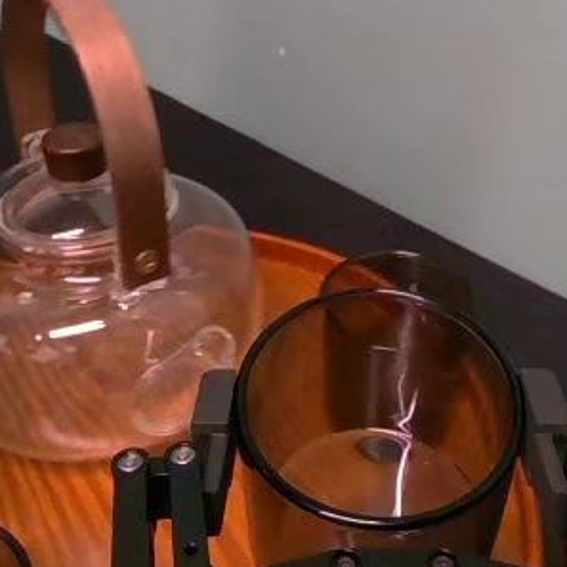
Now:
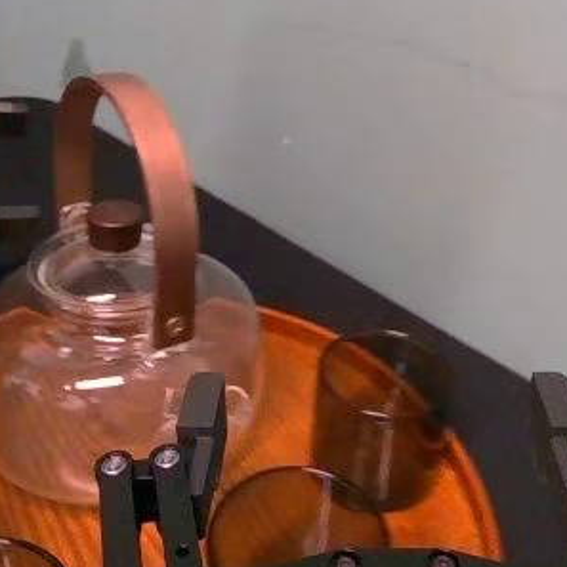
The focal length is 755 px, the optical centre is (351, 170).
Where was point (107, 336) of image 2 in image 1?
[80, 277]
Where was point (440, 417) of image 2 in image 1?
[456, 343]
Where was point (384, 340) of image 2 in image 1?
[393, 261]
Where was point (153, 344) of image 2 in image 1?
[123, 284]
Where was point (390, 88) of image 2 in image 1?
out of view
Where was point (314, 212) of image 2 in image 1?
[315, 128]
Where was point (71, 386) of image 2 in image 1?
[43, 335]
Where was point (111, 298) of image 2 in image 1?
[80, 234]
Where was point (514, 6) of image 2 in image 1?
out of view
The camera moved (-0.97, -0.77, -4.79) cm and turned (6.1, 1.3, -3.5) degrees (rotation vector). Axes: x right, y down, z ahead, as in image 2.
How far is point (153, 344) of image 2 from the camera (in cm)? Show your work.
In image 1: (123, 284)
Lens distortion: small
Corrected for the turn = (123, 284) rotated by (-6.1, -1.3, 3.5) degrees = (90, 354)
Parallax in x = 90 - 153 = -63 px
Pixels from centre = 90 - 351 = -261 px
Depth = (focal length * move right - pixels from centre * move ahead) / parallax = (755 * (-0.97) - (-261) * (-4.79)) / (-63) = (-732.35 - 1250.19) / (-63) = -1982.54 / (-63) = 31.5 cm
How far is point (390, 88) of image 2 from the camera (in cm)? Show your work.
In image 1: out of view, so can't triangulate
Depth ≈ 52.2 cm
